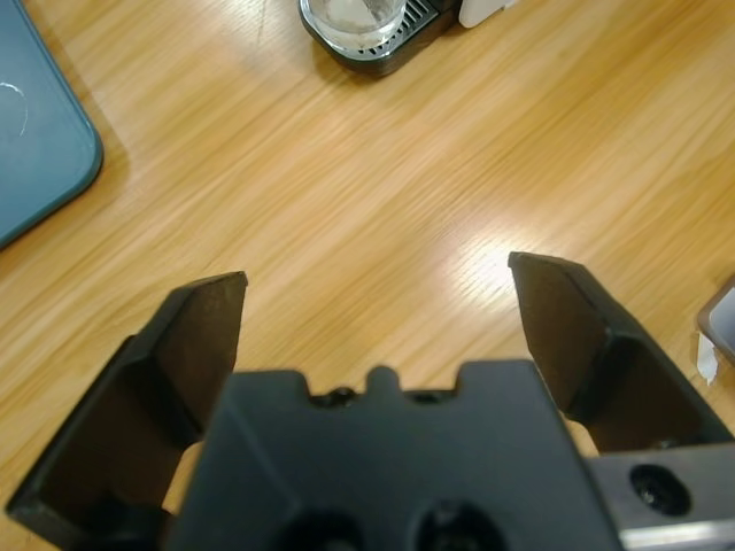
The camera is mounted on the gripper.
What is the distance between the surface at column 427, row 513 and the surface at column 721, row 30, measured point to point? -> Approx. 44.8 centimetres.
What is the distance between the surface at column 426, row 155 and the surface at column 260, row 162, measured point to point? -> Approx. 12.2 centimetres.
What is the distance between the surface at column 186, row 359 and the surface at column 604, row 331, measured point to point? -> Approx. 9.7 centimetres.
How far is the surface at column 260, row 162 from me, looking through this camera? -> Approx. 24.9 centimetres.
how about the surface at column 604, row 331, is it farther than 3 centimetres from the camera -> Yep.
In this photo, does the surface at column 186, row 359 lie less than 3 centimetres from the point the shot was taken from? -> Nope.
